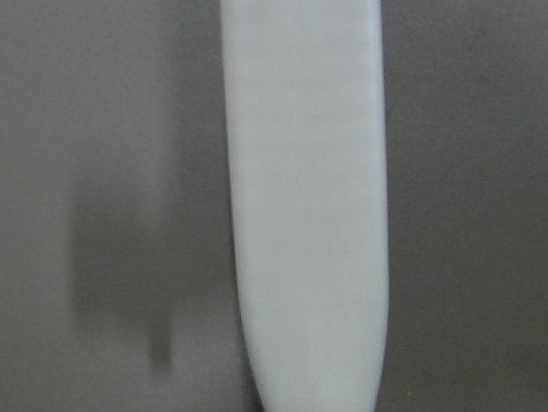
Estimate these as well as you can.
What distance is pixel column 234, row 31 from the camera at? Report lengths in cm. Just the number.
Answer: 17.0
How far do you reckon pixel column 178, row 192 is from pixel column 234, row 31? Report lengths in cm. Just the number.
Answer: 5.9
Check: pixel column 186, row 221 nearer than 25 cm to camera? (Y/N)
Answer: Y
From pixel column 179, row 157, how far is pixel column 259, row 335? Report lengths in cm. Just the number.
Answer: 6.7
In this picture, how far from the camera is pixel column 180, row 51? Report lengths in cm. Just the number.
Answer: 19.0
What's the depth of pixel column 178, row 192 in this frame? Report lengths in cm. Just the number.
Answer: 19.4
